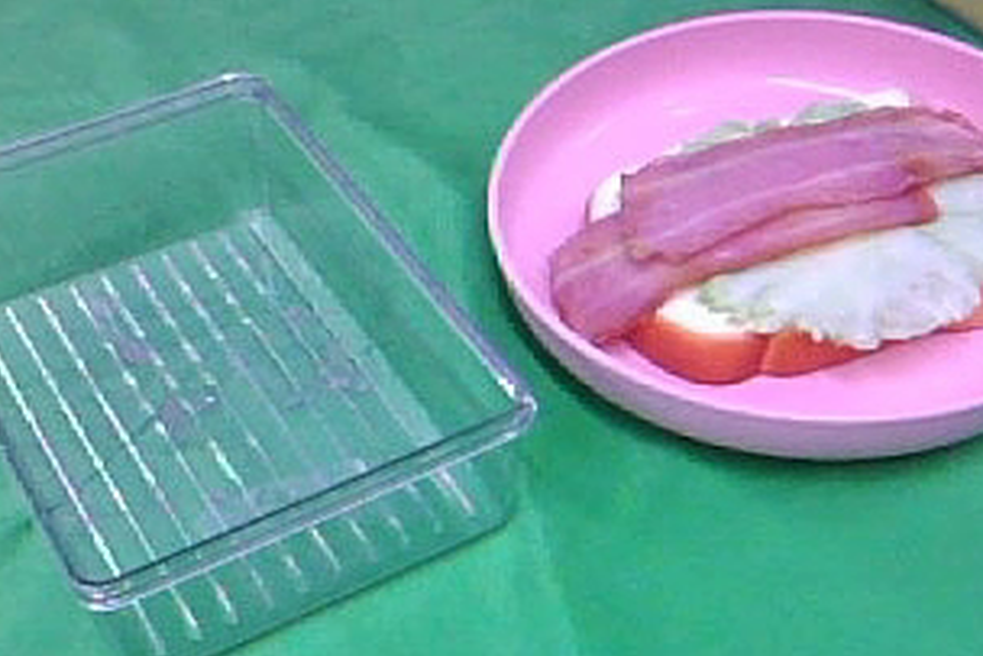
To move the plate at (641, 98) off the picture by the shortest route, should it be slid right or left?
Right.
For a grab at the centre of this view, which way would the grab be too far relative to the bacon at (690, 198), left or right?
Left.
